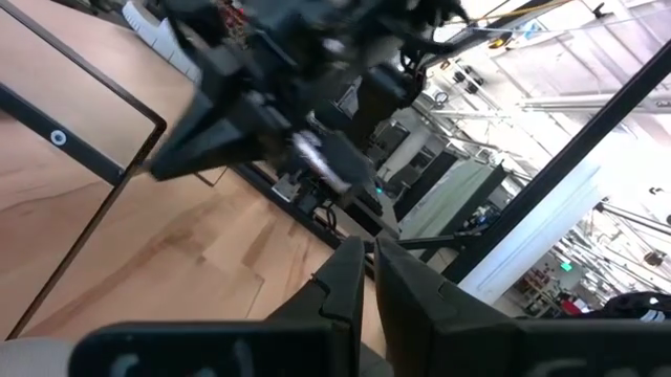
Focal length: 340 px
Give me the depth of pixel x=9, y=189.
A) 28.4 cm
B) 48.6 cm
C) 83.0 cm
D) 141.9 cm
A
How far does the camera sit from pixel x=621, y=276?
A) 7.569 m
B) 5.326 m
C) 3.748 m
C
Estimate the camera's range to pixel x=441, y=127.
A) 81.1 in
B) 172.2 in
B
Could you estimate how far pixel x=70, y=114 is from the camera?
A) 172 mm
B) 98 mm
A
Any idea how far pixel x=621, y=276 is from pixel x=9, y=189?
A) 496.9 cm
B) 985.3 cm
A
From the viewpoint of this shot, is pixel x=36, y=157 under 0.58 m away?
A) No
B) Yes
B
